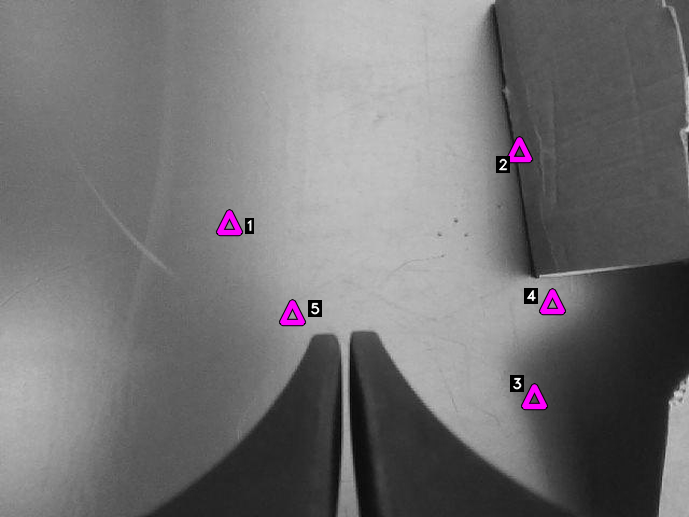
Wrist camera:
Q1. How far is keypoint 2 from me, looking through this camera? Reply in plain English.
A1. Looks like 317 millimeters.

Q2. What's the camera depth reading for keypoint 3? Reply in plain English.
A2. 309 millimeters.

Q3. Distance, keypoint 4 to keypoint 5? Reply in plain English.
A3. My estimate is 154 millimeters.

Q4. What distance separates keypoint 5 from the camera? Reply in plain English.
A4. The camera is 287 millimeters from keypoint 5.

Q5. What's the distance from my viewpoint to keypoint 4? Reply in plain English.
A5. Depth: 316 millimeters.

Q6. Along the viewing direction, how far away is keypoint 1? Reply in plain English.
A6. Depth: 287 millimeters.

